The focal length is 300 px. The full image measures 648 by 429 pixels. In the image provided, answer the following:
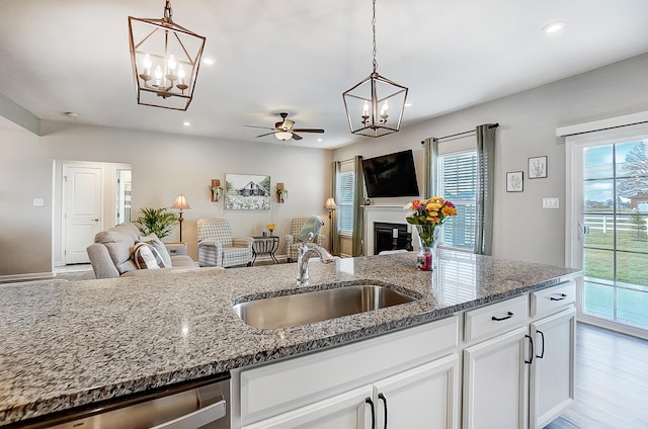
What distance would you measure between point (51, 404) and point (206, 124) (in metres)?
5.50

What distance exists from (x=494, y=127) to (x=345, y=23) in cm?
275

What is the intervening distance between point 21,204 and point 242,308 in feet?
20.0

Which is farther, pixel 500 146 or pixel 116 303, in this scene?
pixel 500 146

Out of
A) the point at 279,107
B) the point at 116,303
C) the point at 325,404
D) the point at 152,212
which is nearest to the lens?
the point at 325,404

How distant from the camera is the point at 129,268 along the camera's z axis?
303 cm

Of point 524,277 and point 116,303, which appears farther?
point 524,277

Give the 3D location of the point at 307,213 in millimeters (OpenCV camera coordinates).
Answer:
(-413, -13, 7465)

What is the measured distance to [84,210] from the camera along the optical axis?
6.43 metres

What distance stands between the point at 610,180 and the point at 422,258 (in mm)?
2769

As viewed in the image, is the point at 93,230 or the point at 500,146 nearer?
the point at 500,146

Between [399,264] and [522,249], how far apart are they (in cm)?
275

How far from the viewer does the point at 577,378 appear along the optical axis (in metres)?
2.24

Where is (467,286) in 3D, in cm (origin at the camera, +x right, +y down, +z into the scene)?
(70, 35, 147)

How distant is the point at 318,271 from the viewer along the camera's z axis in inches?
69.9

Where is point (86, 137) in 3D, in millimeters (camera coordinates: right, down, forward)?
(-4265, -1391, 5418)

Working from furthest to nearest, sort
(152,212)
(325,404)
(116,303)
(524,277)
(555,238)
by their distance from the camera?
(152,212) → (555,238) → (524,277) → (116,303) → (325,404)

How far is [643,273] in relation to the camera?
2.94 metres

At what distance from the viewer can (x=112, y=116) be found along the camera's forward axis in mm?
4941

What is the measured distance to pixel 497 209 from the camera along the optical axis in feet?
13.5

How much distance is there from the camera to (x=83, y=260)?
21.3ft

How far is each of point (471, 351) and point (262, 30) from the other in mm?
2741

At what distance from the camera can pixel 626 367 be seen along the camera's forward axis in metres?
2.40
